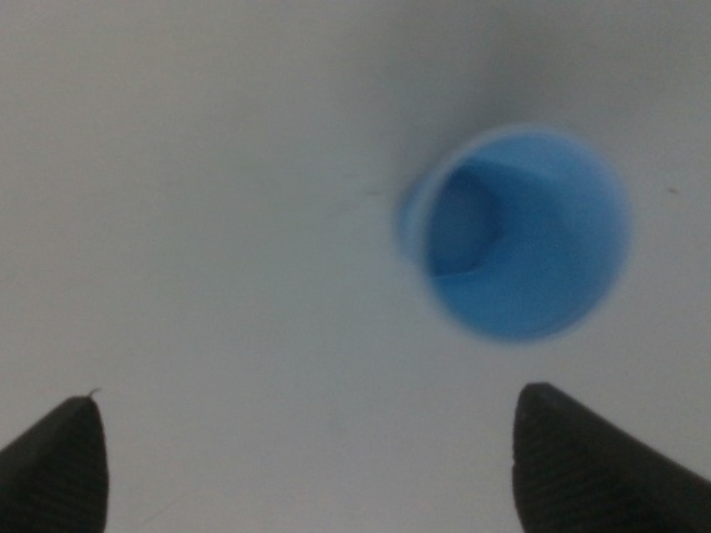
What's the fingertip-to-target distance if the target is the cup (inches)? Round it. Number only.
7
